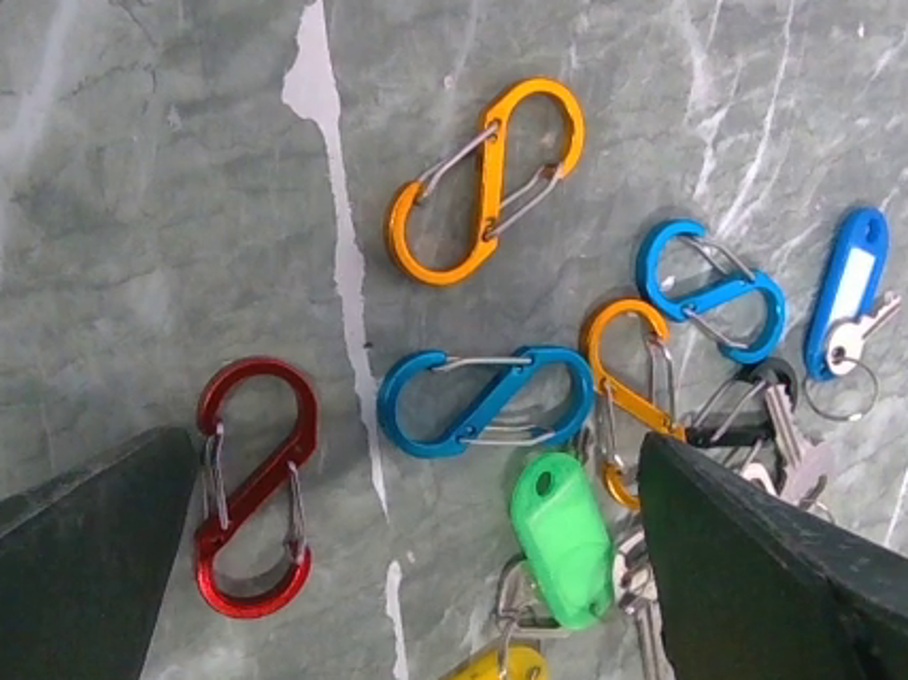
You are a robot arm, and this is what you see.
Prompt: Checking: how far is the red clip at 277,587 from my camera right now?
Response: 6.5 in.

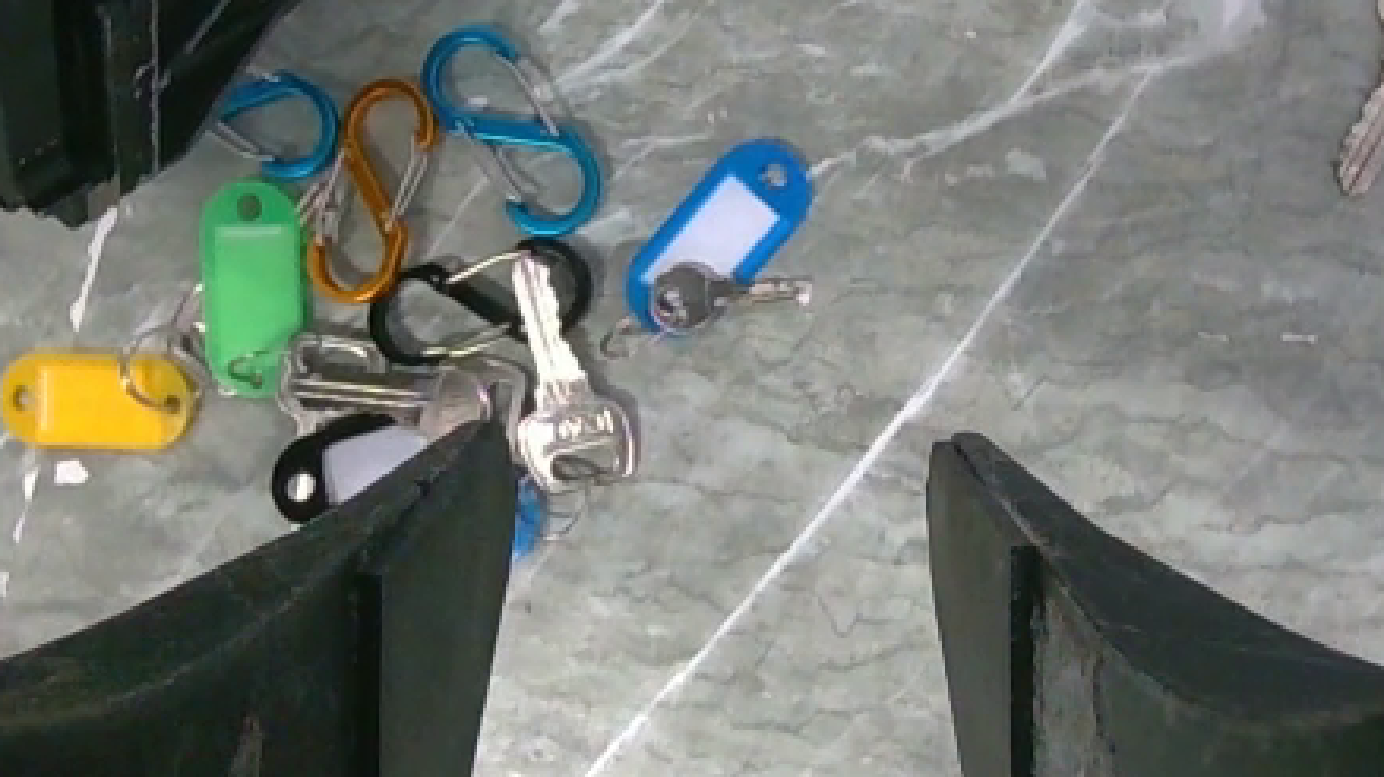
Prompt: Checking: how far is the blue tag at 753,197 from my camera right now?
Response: 10.6 in.

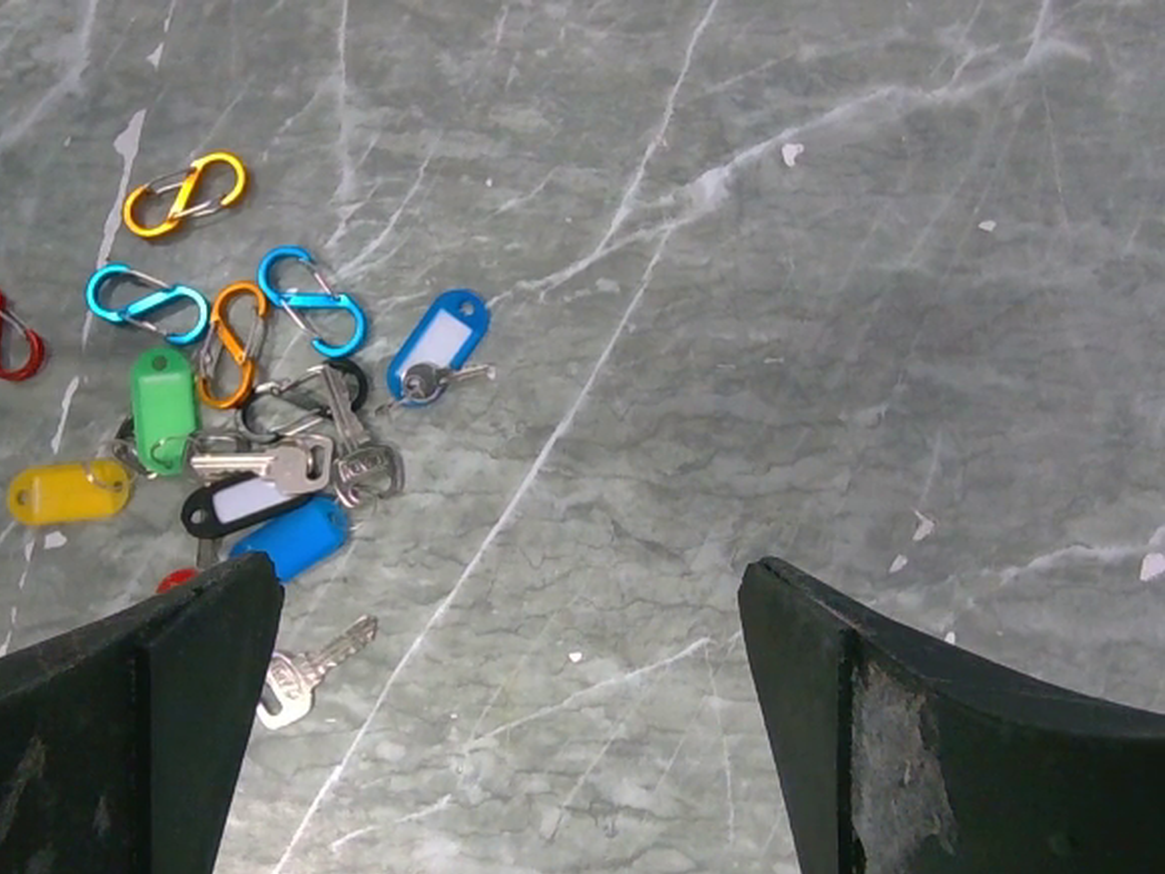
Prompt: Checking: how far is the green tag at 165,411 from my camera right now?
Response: 11.6 in.

